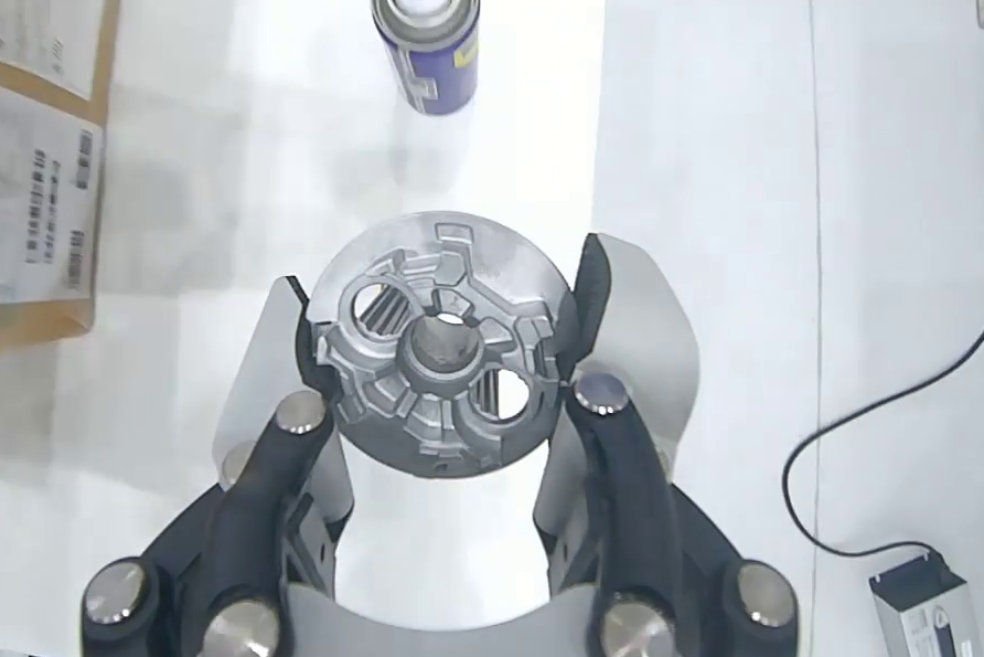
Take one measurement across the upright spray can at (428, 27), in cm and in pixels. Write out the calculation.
Physical span ≈ 4.1 cm
Edge pixels: (376, 27), (478, 27)
Span in pixels = 478 − 376 = 102 px
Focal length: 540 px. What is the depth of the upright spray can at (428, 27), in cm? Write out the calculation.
Depth = focal length × physical span / span in pixels = 540 × 4.1 / 102 = 21.7 cm
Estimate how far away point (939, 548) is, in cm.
85.9
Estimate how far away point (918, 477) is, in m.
0.86
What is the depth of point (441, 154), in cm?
30.7
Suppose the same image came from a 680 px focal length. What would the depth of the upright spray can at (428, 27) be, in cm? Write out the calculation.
Depth = focal length × physical span / span in pixels = 680 × 4.1 / 102 = 27.3 cm
